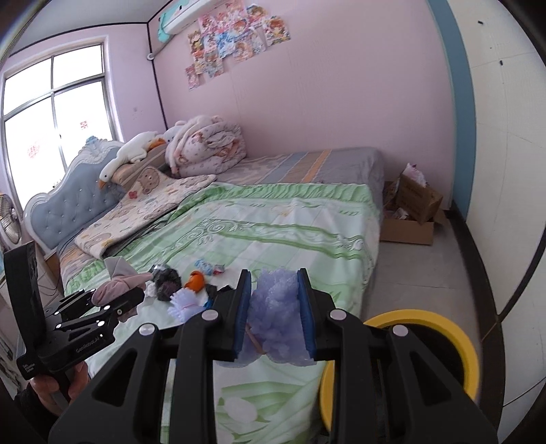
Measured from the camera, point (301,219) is 65.4 centimeters away.
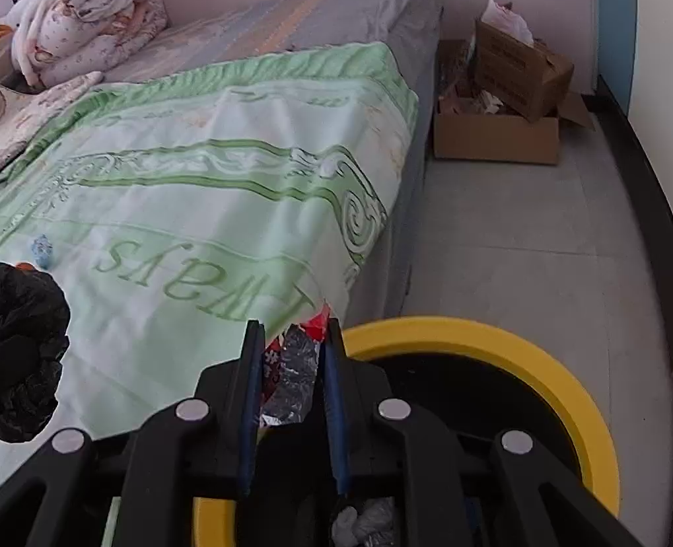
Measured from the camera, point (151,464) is 6.3 centimeters away.
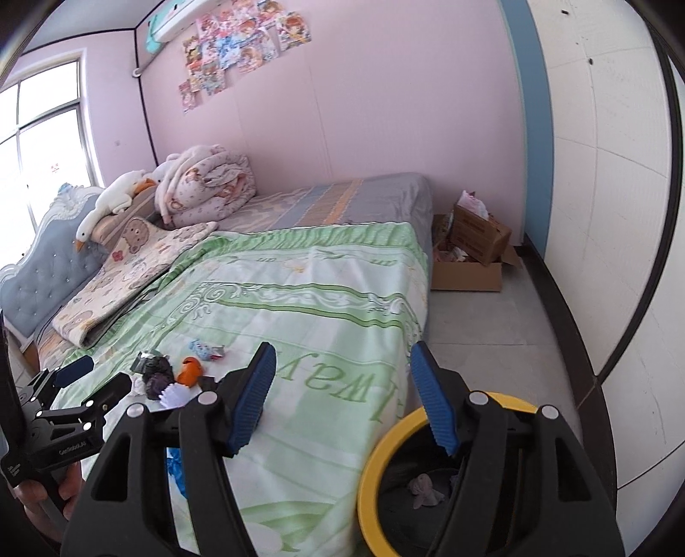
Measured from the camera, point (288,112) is 142.4 centimeters away.
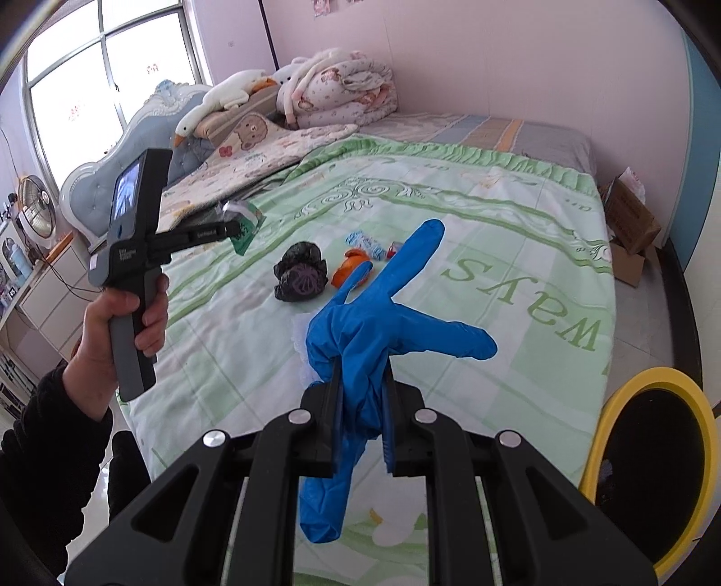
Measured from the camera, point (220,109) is 129.8 centimeters away.
